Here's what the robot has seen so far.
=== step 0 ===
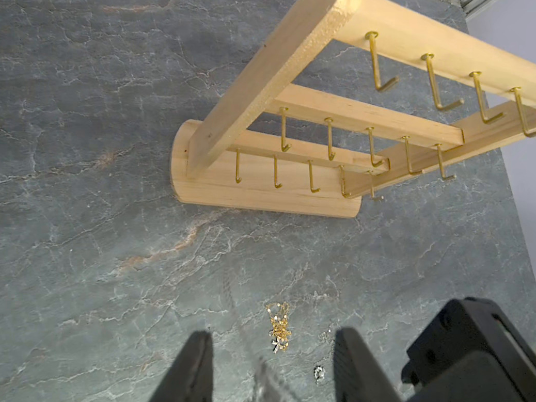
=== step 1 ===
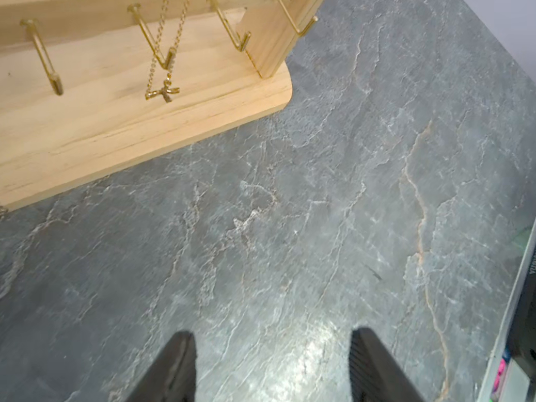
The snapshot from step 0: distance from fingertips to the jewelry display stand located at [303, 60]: 14 cm
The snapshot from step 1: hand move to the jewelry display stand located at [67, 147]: 11 cm to the left; 0 cm up; 11 cm forward
